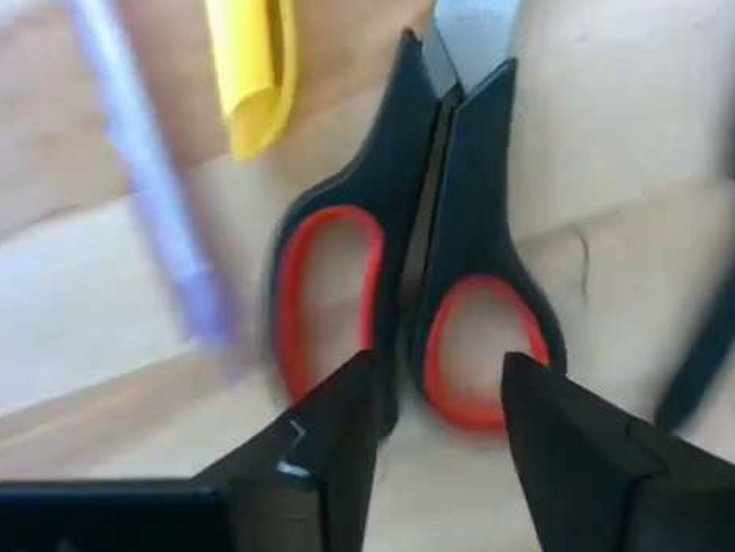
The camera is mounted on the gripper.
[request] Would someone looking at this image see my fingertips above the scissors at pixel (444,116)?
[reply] No.
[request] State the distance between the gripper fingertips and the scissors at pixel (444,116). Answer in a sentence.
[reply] That's about 55 mm.
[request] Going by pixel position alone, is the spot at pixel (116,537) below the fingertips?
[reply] Yes.
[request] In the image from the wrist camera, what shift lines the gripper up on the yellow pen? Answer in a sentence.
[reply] Go 40 mm to the left and 59 mm up.
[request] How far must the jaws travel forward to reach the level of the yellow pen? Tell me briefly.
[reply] 22 mm along the approach axis.
